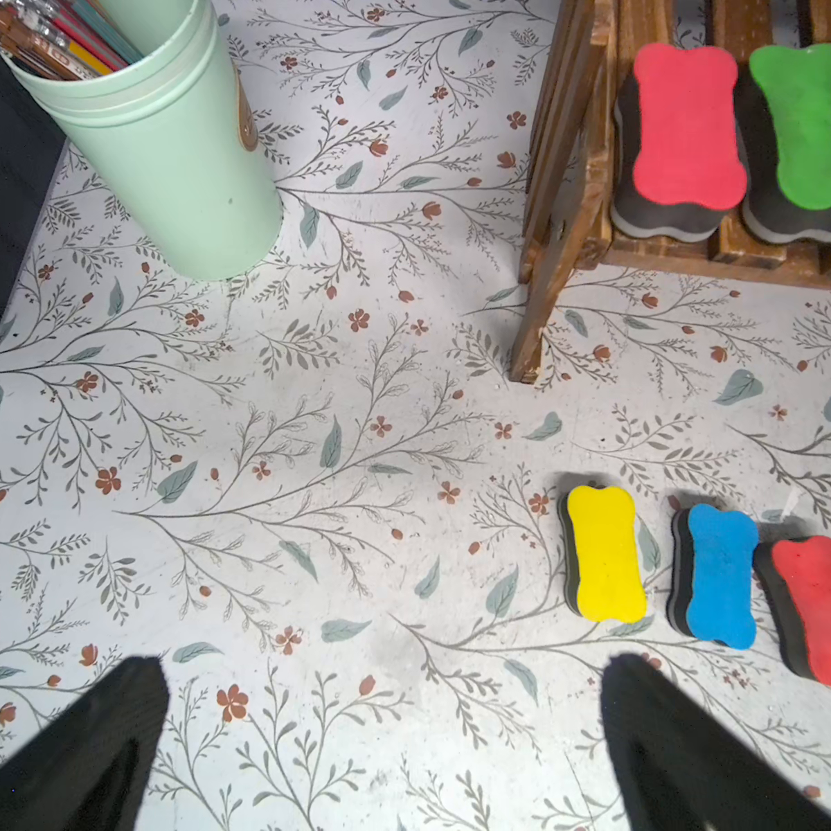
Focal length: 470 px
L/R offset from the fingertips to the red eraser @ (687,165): Right by 109mm.
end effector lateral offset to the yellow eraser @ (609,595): Right by 132mm.
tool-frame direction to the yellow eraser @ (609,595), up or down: Down.
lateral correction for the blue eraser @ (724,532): Right.
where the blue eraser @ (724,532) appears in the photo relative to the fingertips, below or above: Above.
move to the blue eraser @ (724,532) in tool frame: Right by 201mm, down by 89mm, forward by 148mm.
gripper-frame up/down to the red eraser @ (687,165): Up by 87mm.
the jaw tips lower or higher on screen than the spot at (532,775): Higher.
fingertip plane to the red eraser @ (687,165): 119mm.
